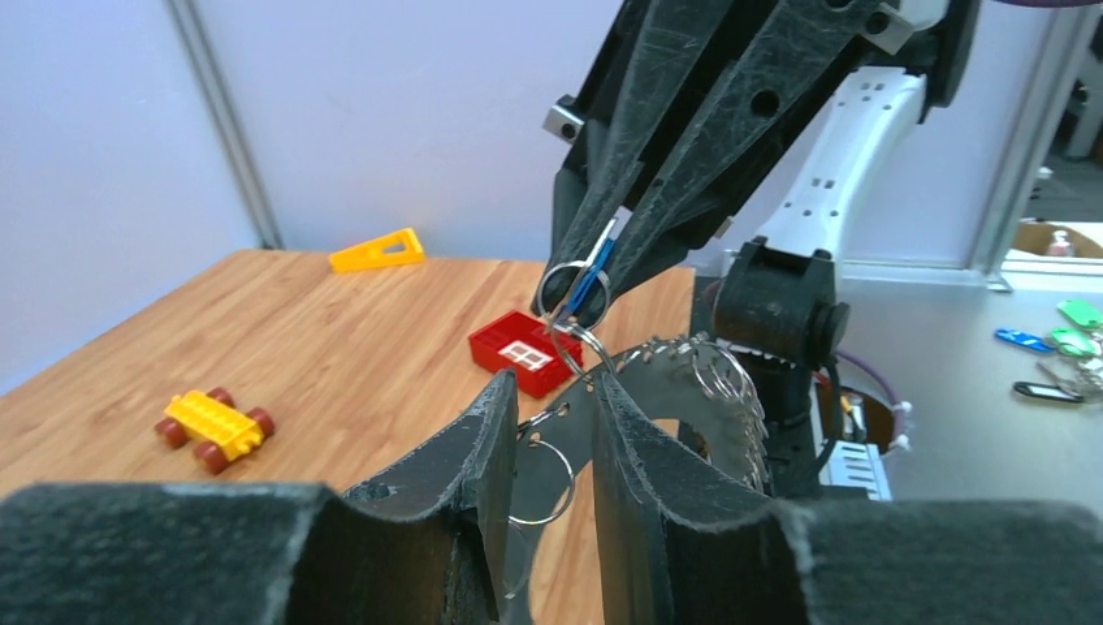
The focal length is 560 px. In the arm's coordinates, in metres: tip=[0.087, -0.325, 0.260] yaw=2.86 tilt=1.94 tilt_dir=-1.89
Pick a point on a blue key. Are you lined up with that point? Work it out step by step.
Blue key: pixel (595, 268)
Where the gripper would land, going straight down: below the image
Error right in the image ≈ 0.013 m
Error up in the image ≈ 0.012 m
Image right, in the arm's axes = (cos(yaw), sin(yaw)) = (cos(2.86), sin(2.86)) = (-0.961, 0.278)
Image up, in the arm's axes = (-sin(yaw), cos(yaw)) = (-0.278, -0.961)
Move = error right × image right + error up × image up = 0.013 × (-0.961, 0.278) + 0.012 × (-0.278, -0.961) = (-0.016, -0.008) m
New position = tip + move = (0.087, -0.325) + (-0.016, -0.008) = (0.071, -0.333) m
Distance to move = √((-0.016)² + (-0.008)²) = 0.018 m
Lined up (within 0.02 m)? 0.018 < 0.02, so yes
